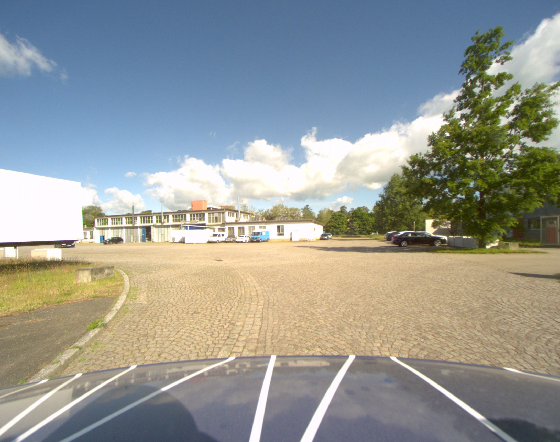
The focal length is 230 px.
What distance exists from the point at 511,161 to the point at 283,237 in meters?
35.6

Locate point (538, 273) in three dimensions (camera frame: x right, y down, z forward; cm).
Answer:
(866, 180, 796)

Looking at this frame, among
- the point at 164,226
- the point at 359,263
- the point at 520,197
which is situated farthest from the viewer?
the point at 164,226

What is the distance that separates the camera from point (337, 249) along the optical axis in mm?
24381

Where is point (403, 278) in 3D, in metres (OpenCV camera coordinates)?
(4.11, 1.96, 7.77)

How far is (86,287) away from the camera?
678 centimetres

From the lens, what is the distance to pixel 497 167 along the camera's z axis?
1534cm

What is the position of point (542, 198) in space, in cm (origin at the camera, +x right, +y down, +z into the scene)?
(1660, -133, 1539)

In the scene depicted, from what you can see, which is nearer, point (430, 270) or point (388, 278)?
point (388, 278)

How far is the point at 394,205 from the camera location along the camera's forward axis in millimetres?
40937

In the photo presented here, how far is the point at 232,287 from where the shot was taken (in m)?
7.53

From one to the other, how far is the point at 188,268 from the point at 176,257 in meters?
7.71

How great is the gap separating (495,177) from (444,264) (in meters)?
7.46

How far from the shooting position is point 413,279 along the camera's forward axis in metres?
7.56

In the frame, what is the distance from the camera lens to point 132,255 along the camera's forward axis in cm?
2168

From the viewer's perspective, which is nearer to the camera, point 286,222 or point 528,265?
point 528,265

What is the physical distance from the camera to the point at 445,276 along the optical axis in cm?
797

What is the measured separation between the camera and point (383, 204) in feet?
143

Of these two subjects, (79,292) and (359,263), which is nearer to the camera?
(79,292)

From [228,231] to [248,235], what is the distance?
16.1 feet

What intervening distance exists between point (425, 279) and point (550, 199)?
44.4 ft

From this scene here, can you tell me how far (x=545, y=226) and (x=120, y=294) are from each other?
26417 millimetres

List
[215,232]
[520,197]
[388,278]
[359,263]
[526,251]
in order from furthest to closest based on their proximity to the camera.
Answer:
[215,232], [520,197], [526,251], [359,263], [388,278]
